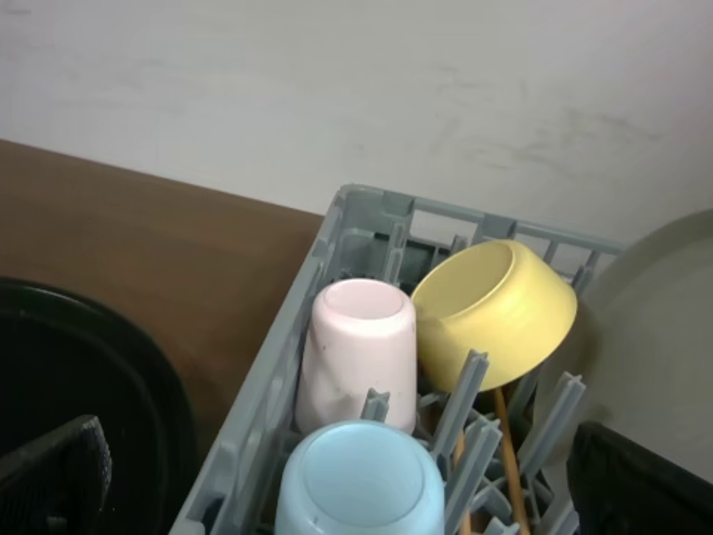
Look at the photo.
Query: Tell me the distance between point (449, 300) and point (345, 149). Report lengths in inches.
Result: 13 in
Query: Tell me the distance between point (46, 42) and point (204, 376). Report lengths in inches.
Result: 21 in
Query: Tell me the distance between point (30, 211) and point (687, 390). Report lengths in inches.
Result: 23 in
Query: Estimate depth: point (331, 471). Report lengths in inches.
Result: 7 in
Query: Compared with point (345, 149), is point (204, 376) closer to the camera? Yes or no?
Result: yes
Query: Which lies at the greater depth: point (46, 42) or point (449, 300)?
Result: point (46, 42)
